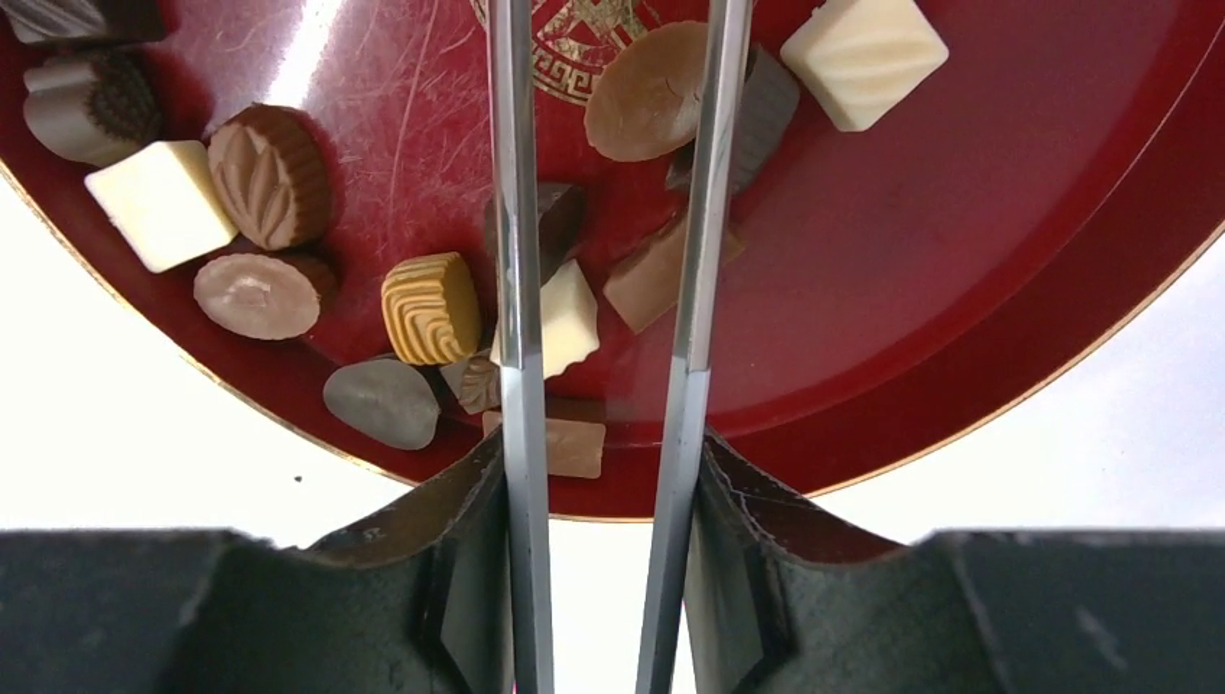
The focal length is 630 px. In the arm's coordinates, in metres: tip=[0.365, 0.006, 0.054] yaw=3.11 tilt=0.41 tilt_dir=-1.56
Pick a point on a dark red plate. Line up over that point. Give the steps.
Dark red plate: pixel (967, 234)
Going straight down, the gripper lands at: (606, 341)
Error right in the image ≈ 0.098 m
Error up in the image ≈ 0.034 m
Image right, in the arm's axes = (cos(yaw), sin(yaw)) = (cos(3.11), sin(3.11)) = (-1.000, 0.032)
Image up, in the arm's axes = (-sin(yaw), cos(yaw)) = (-0.032, -1.000)
Move = error right × image right + error up × image up = 0.098 × (-1.000, 0.032) + 0.034 × (-0.032, -1.000) = (-0.099, -0.031) m
New position = tip + move = (0.365, 0.006) + (-0.099, -0.031) = (0.266, -0.025) m
Distance to move = √((-0.099)² + (-0.031)²) = 0.104 m
Lined up before the move (within 0.02 m)? 0.104 ≥ 0.02, so no
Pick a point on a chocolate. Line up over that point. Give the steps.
Chocolate: pixel (266, 159)
Going straight down, the gripper lands at: (606, 341)
Error right in the image ≈ -0.083 m
Error up in the image ≈ 0.055 m
Image right, in the arm's axes = (cos(yaw), sin(yaw)) = (cos(3.11), sin(3.11)) = (-1.000, 0.032)
Image up, in the arm's axes = (-sin(yaw), cos(yaw)) = (-0.032, -1.000)
Move = error right × image right + error up × image up = -0.083 × (-1.000, 0.032) + 0.055 × (-0.032, -1.000) = (0.081, -0.058) m
New position = tip + move = (0.365, 0.006) + (0.081, -0.058) = (0.446, -0.052) m
Distance to move = √(0.081² + (-0.058)²) = 0.100 m
Lined up before the move (within 0.02 m)? 0.100 ≥ 0.02, so no
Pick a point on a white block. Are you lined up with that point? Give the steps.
White block: pixel (155, 195)
Going straight down, the gripper lands at: (606, 341)
Error right in the image ≈ -0.113 m
Error up in the image ≈ 0.046 m
Image right, in the arm's axes = (cos(yaw), sin(yaw)) = (cos(3.11), sin(3.11)) = (-1.000, 0.032)
Image up, in the arm's axes = (-sin(yaw), cos(yaw)) = (-0.032, -1.000)
Move = error right × image right + error up × image up = -0.113 × (-1.000, 0.032) + 0.046 × (-0.032, -1.000) = (0.112, -0.050) m
New position = tip + move = (0.365, 0.006) + (0.112, -0.050) = (0.477, -0.044) m
Distance to move = √(0.112² + (-0.050)²) = 0.123 m
Lined up (within 0.02 m)? 0.123 ≥ 0.02, so no
